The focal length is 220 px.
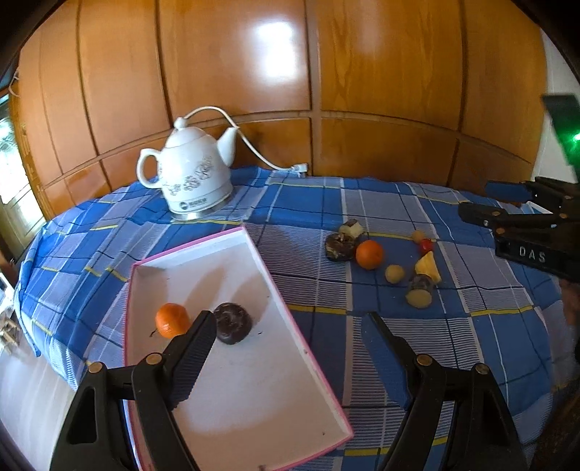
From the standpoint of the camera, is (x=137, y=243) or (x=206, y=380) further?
(x=137, y=243)

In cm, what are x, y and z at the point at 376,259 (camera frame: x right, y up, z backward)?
(11.5, -0.9, -27.6)

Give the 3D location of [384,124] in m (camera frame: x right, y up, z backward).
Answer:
(0.227, 0.304, -0.429)

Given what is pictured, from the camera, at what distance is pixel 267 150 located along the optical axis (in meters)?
0.52

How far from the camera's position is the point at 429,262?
0.865 feet

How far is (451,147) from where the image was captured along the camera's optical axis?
41.9 cm

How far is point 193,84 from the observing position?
40.1 centimetres

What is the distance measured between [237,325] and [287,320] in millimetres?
51

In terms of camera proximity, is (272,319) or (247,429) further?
(272,319)

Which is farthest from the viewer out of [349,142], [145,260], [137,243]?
[349,142]

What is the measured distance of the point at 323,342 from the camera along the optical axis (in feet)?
0.72

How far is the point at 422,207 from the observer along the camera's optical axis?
0.41m

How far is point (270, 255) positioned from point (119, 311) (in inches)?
9.84

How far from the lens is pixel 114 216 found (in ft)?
1.58

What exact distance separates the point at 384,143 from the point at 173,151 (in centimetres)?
47.0

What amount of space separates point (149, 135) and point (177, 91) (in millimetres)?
169

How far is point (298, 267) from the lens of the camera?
301mm

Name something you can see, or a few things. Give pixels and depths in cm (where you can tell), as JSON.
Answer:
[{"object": "wooden wall panels", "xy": [290, 73], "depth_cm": 37.7}, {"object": "floor", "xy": [22, 380]}, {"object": "red berry", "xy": [426, 245], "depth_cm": 30.2}, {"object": "yellow wedge", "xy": [428, 266], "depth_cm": 26.1}, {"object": "dark round fruit", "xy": [233, 322], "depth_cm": 21.2}, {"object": "white kettle", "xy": [192, 174], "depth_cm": 36.2}]
